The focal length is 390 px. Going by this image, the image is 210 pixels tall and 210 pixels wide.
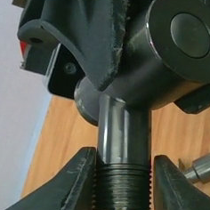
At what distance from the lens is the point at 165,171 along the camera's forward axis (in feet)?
0.381

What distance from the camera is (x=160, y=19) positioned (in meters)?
0.110

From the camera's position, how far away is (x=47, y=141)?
795 mm

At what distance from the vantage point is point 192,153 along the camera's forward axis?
488 millimetres

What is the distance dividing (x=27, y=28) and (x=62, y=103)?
0.613 meters

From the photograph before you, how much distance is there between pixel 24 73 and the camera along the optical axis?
2.779 ft

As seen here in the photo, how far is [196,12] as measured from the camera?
0.117m

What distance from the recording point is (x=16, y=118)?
818 millimetres

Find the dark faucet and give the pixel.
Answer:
(161, 58)

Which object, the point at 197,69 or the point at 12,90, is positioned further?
the point at 12,90

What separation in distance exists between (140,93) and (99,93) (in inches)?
0.98

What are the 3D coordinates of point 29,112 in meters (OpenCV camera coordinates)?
(-0.161, 0.017, 0.838)

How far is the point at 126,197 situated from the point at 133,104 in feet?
0.102

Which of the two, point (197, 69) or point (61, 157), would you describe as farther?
point (61, 157)

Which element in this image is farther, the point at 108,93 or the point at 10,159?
the point at 10,159

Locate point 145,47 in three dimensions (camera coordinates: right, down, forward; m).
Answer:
(0.012, -0.016, 0.109)

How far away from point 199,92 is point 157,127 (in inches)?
17.13

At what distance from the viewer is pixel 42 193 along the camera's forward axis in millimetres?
98
